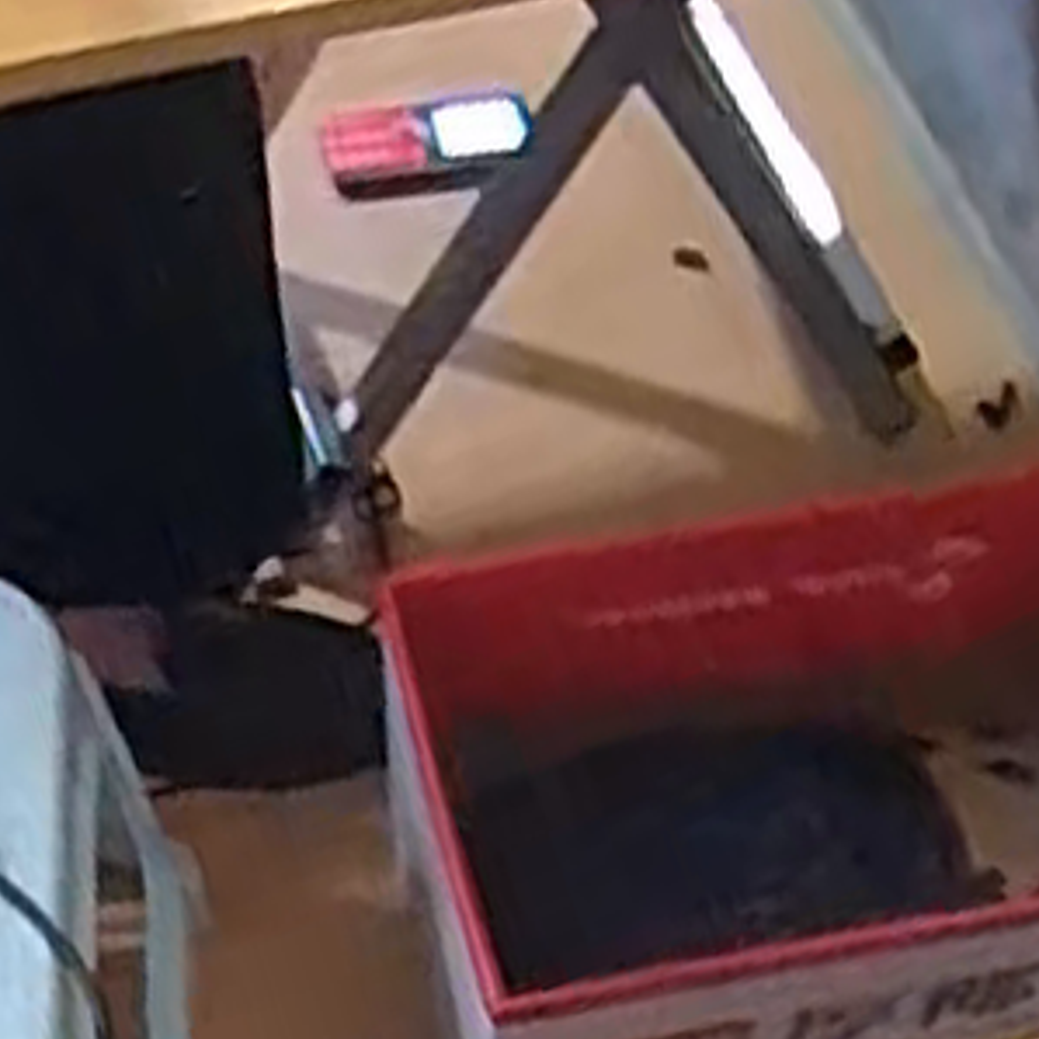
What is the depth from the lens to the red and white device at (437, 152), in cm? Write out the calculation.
Edge pixels: (321, 160), (532, 130)
Actual span parallel to the image plane ≈ 12.8 cm
Apparent span = √((532 - 321)² + (160 - 130)²) = 213 px
Focal length ≈ 2260 px
Depth = focal length × actual span / apparent span = 2260 × 12.8 / 213 = 135.8 cm
